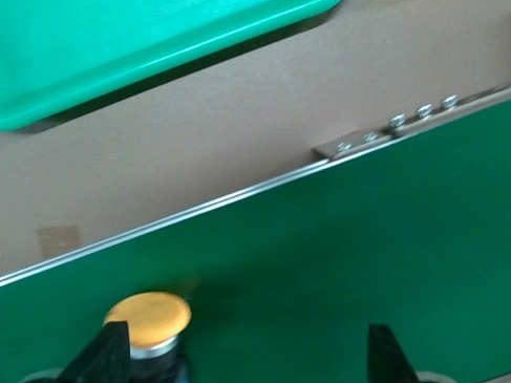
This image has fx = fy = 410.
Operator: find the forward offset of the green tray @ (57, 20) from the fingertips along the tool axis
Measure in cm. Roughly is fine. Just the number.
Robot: 11
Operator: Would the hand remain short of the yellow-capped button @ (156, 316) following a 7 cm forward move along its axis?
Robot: No.
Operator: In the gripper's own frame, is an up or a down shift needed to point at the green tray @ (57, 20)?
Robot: up
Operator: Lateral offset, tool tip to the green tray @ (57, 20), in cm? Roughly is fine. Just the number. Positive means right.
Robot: -13
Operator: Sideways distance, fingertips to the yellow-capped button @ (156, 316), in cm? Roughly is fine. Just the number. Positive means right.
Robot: -5
